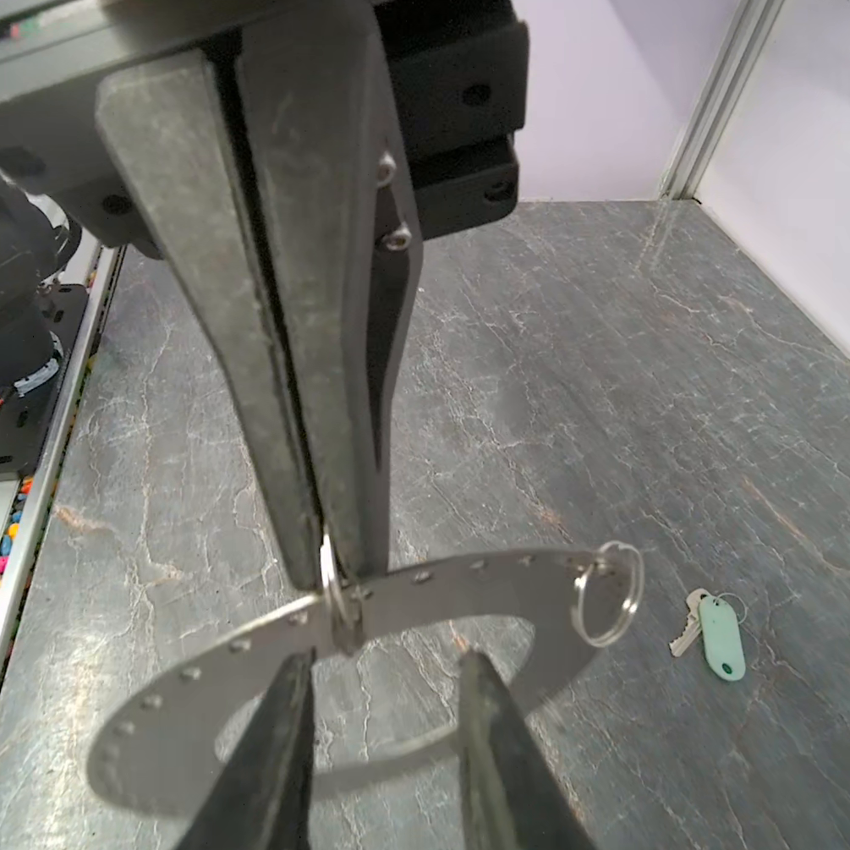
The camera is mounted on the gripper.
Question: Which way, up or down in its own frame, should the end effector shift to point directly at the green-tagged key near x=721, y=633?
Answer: down

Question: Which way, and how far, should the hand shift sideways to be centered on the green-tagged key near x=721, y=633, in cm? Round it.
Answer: 21cm right

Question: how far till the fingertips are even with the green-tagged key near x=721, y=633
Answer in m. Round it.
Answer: about 0.19m

